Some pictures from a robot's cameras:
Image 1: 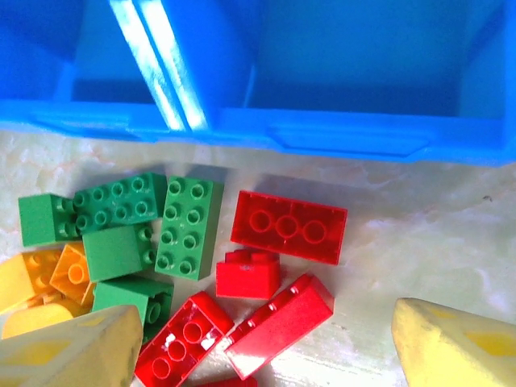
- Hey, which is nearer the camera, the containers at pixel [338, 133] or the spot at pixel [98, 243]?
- The containers at pixel [338, 133].
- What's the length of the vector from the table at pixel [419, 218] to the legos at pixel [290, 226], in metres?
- 0.077 m.
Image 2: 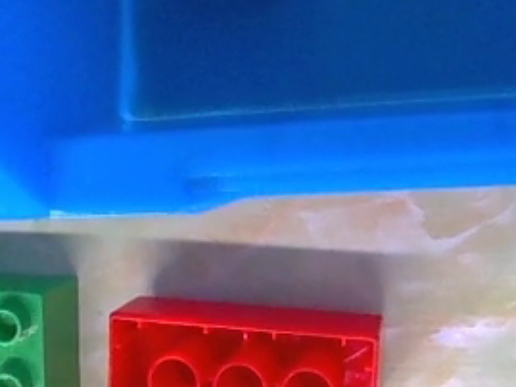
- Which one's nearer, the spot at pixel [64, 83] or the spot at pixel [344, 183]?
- The spot at pixel [344, 183].
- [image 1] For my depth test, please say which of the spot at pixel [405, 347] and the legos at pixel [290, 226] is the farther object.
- The legos at pixel [290, 226].
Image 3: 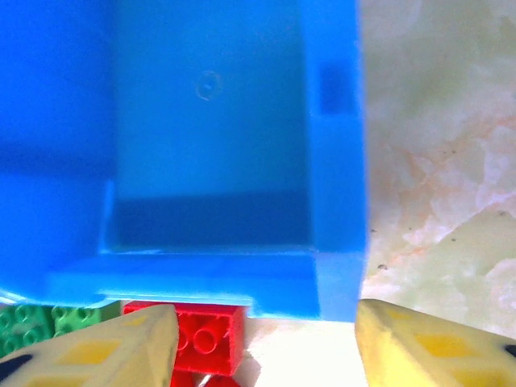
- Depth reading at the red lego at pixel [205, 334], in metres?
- 0.165 m.
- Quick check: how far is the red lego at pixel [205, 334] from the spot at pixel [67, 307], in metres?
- 0.086 m.
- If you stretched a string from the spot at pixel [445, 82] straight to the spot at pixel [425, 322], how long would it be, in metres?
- 0.132 m.
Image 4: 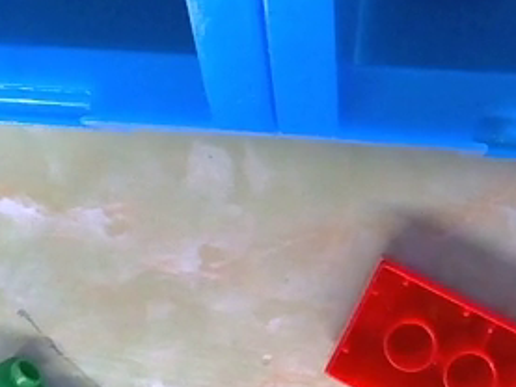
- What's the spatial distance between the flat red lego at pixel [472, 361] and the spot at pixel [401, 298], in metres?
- 0.023 m.
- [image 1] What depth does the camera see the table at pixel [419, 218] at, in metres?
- 0.184 m.
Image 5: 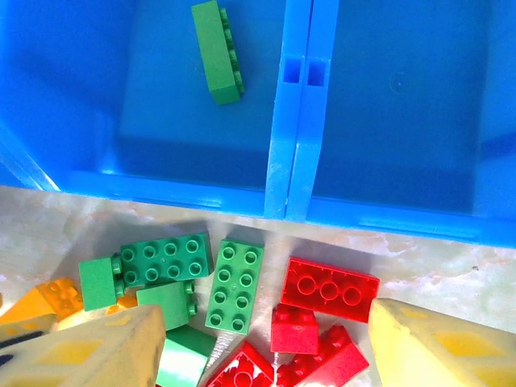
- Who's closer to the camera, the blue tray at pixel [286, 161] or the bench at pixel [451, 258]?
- The blue tray.
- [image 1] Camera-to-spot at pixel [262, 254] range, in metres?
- 0.181 m.
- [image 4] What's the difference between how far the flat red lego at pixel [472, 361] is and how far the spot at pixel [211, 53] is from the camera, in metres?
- 0.052 m.
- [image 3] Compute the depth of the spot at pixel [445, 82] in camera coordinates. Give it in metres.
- 0.157 m.
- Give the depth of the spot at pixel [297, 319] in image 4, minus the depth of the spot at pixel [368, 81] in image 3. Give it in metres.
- 0.037 m.
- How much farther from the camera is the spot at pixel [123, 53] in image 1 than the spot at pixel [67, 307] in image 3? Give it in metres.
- 0.058 m.
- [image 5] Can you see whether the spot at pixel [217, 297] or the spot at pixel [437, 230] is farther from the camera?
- The spot at pixel [217, 297].
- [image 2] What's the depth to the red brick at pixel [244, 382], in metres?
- 0.179 m.
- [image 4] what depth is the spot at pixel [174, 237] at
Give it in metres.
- 0.207 m.
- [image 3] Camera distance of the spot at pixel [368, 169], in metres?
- 0.165 m.
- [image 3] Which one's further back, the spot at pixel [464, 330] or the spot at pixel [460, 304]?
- The spot at pixel [460, 304].
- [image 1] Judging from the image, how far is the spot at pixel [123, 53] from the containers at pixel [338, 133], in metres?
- 0.187 m.
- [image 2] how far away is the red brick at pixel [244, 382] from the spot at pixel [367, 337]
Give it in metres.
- 0.033 m.
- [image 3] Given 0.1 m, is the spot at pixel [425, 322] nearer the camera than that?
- Yes.
